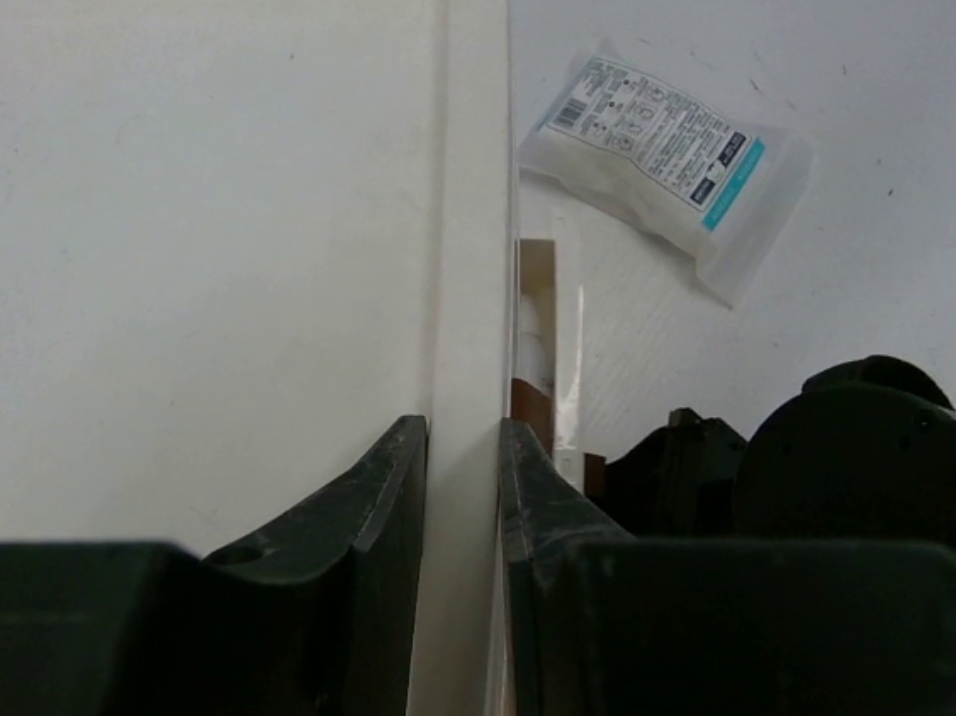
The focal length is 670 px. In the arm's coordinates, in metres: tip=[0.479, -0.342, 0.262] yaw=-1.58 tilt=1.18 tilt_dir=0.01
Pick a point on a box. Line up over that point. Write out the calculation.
Box: at (214, 202)
Going straight down, the gripper lands at: (464, 435)
Error right in the image ≈ -0.064 m
Error up in the image ≈ 0.058 m
Image right, in the arm's axes = (cos(yaw), sin(yaw)) = (cos(-1.58), sin(-1.58)) = (-0.009, -1.000)
Image up, in the arm's axes = (-sin(yaw), cos(yaw)) = (1.000, -0.009)
Move = error right × image right + error up × image up = -0.064 × (-0.009, -1.000) + 0.058 × (1.000, -0.009) = (0.059, 0.063) m
Target = tip + move = (0.479, -0.342) + (0.059, 0.063) = (0.538, -0.279) m
Length of the move = √(0.059² + 0.063²) = 0.086 m
Lined up before the move (within 0.02 m)? 0.086 ≥ 0.02, so no
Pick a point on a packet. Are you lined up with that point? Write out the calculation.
Packet: at (663, 158)
Going straight down, the gripper lands at: (464, 435)
Error right in the image ≈ 0.093 m
Error up in the image ≈ 0.192 m
Image right, in the arm's axes = (cos(yaw), sin(yaw)) = (cos(-1.58), sin(-1.58)) = (-0.009, -1.000)
Image up, in the arm's axes = (-sin(yaw), cos(yaw)) = (1.000, -0.009)
Move = error right × image right + error up × image up = 0.093 × (-0.009, -1.000) + 0.192 × (1.000, -0.009) = (0.191, -0.095) m
Target = tip + move = (0.479, -0.342) + (0.191, -0.095) = (0.670, -0.437) m
Length of the move = √(0.191² + (-0.095)²) = 0.213 m
Lined up (within 0.02 m)? 0.213 ≥ 0.02, so no
